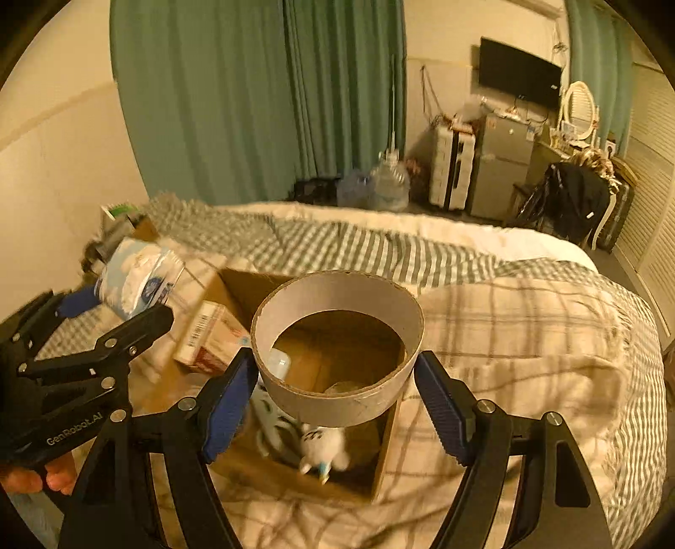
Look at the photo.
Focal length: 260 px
<question>Where in the image can you see a plaid blanket?</question>
<answer><527, 359></answer>
<question>distance camera pixel <270, 168>
Use m. A rough figure will do.</question>
<answer>1.69 metres.</answer>
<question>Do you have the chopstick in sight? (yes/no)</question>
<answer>No.</answer>
